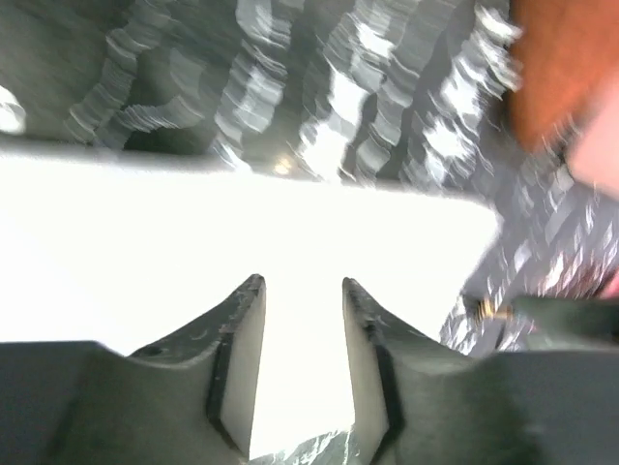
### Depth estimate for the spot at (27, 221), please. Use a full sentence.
The camera is separated from the spot at (27, 221) by 166 millimeters.

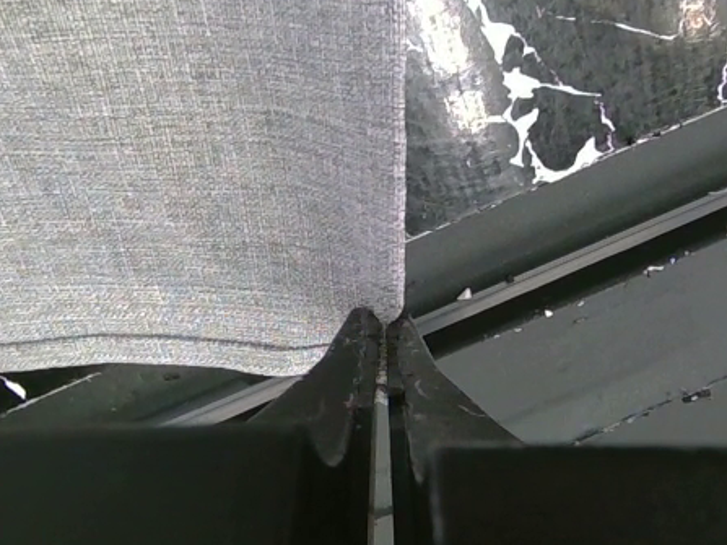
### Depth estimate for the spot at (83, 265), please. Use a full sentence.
The camera is separated from the spot at (83, 265) by 165 millimeters.

